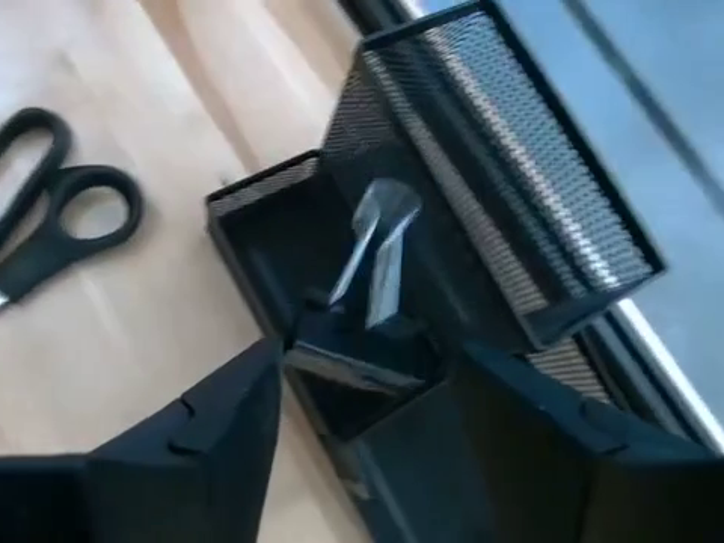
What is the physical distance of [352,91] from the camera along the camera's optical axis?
0.165 m

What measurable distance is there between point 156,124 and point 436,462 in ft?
0.659

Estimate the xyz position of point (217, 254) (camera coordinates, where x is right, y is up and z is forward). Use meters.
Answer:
(-0.065, 0.008, 0.215)

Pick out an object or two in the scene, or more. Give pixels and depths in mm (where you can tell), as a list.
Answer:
- black mesh organizer (498, 198)
- black-handled scissors (0, 242): 188 mm
- black binder clip (362, 361): 157 mm

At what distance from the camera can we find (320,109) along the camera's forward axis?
248 millimetres

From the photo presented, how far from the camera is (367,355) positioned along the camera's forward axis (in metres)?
0.158

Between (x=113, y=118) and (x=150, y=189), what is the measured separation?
3.9 cm

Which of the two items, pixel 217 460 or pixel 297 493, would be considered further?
pixel 297 493

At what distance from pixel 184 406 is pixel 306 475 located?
0.491 feet

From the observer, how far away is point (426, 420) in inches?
8.75

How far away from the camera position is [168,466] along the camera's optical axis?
0.051 m

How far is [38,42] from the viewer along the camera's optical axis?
0.708 feet

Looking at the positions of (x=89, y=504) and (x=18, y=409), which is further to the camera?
(x=18, y=409)

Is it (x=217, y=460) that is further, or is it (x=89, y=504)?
(x=217, y=460)

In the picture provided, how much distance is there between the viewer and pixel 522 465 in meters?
0.077

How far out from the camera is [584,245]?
6.00 inches

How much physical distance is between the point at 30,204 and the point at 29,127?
0.122ft

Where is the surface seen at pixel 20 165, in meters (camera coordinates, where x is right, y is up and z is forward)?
(-0.149, 0.046, 0.201)
